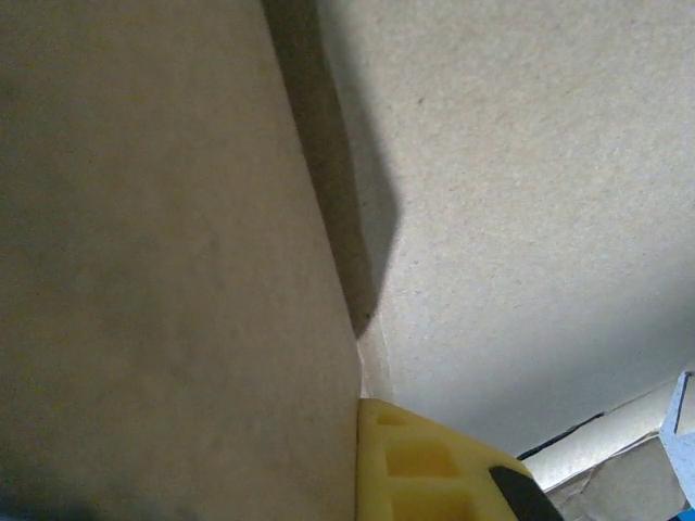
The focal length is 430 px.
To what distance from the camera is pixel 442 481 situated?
0.195 ft

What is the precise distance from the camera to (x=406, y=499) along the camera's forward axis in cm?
5.8

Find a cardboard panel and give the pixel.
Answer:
[162, 270]

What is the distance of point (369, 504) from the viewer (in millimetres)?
55

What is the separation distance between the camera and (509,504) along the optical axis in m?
0.054

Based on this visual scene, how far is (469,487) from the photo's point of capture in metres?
0.058

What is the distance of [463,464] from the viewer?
6.4 cm

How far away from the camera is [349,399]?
83 mm
